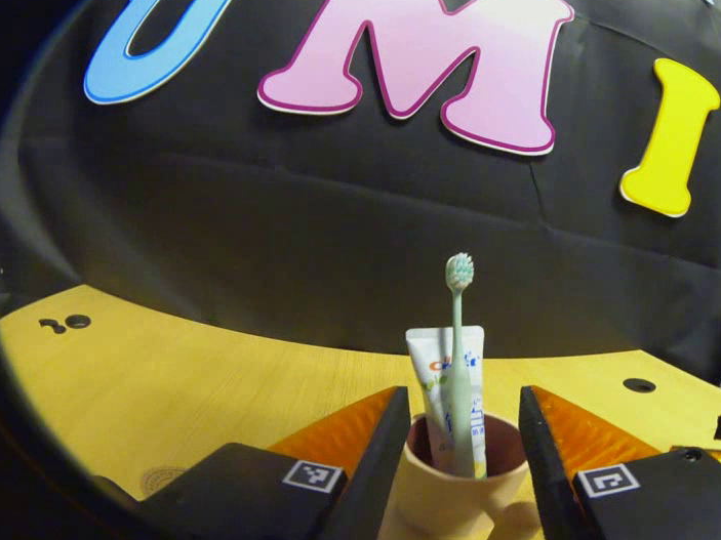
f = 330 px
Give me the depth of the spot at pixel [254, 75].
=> Around 12.1 in
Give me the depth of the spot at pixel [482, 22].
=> Around 10.7 in
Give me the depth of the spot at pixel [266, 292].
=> Around 16.5 in
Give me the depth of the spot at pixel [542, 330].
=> Around 16.3 in
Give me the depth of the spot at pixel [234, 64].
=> Around 11.8 in
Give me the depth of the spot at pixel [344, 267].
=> Around 15.7 in
